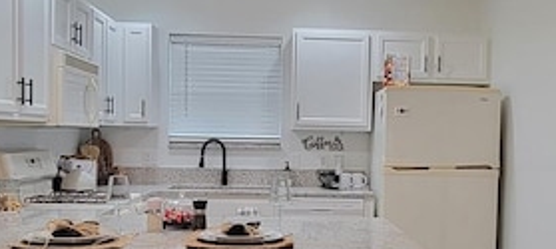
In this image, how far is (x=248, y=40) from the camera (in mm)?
5606

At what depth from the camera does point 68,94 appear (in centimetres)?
392

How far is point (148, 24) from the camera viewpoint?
211 inches

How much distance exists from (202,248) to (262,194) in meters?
2.69

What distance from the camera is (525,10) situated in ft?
14.7

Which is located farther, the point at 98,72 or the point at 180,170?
the point at 180,170

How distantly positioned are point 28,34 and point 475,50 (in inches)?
129

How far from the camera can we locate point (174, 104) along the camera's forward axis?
5.66m

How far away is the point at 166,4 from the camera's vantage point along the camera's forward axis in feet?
18.3

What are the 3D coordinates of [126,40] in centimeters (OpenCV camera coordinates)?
(-111, -61, 521)

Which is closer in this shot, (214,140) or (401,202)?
(401,202)

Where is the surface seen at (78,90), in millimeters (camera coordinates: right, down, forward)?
(-1149, -190, 4101)

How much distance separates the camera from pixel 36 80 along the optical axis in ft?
11.4

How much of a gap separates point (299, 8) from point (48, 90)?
2.43 m

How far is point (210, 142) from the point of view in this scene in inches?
222

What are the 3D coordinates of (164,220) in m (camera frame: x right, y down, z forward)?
(-0.48, 0.41, 2.91)

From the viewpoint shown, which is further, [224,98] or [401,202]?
[224,98]

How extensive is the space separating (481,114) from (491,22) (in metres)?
0.89

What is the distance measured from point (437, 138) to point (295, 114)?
3.78ft

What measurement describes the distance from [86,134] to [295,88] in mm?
1689

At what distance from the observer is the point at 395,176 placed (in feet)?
15.5
